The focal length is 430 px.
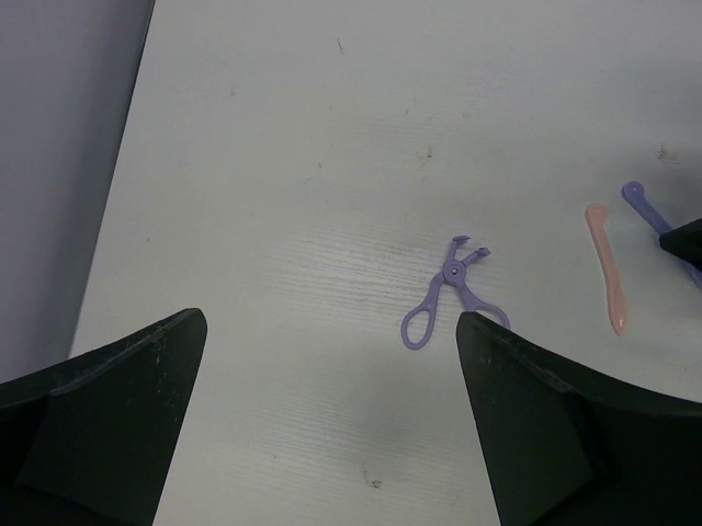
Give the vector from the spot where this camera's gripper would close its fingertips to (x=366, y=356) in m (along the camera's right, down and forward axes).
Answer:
(0.022, 0.053, 0.201)

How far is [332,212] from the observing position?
1.214ft

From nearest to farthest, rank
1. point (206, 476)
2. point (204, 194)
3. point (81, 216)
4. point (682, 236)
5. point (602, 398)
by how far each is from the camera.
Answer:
point (602, 398) → point (682, 236) → point (206, 476) → point (204, 194) → point (81, 216)

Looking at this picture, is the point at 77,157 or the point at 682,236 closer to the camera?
the point at 682,236

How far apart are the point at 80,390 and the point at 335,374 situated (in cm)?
28.1

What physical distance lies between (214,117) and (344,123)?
12.3cm

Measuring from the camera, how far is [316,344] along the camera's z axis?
35.6cm

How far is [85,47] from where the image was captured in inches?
15.48

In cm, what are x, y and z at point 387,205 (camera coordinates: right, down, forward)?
(3.5, -5.5, 36.5)

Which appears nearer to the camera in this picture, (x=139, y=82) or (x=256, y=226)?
(x=256, y=226)

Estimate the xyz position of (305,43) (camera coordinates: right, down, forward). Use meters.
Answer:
(-0.038, -0.211, 0.395)

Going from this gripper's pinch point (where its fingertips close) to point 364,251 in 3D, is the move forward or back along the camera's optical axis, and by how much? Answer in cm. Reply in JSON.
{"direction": "forward", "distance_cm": 21.3}

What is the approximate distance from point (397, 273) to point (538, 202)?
0.426 ft

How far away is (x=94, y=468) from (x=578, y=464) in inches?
3.61

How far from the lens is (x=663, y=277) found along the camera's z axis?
1.094ft

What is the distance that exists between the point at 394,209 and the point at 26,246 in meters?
0.319

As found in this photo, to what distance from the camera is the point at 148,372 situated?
0.108 metres

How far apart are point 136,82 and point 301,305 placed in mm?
273

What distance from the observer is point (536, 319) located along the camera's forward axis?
13.37 inches

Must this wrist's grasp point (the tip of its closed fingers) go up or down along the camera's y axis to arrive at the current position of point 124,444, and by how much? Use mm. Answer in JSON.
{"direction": "down", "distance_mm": 22}

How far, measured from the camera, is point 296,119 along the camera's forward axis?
0.385 meters

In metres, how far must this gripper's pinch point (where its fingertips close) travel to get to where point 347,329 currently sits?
0.208

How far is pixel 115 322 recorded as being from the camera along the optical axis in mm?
379

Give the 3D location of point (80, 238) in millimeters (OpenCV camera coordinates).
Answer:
(-258, -31, 412)

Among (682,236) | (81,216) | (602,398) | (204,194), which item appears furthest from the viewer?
(81,216)

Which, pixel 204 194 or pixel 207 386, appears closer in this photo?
pixel 207 386

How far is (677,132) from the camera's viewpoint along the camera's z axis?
347 millimetres
